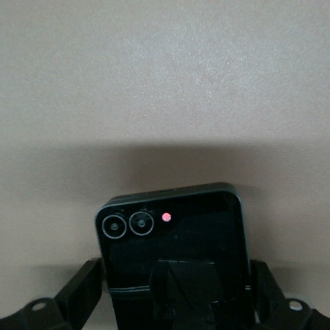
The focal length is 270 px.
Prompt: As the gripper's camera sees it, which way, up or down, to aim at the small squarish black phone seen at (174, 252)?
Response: Up

